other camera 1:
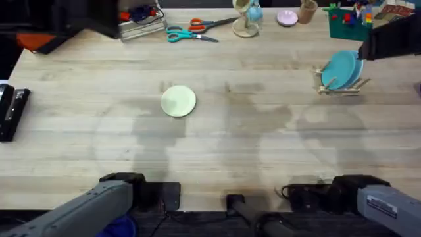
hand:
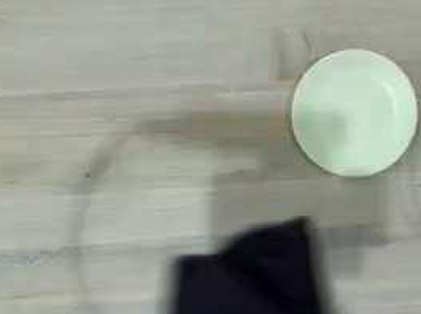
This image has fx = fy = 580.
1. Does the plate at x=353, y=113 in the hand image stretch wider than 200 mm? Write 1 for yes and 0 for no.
0
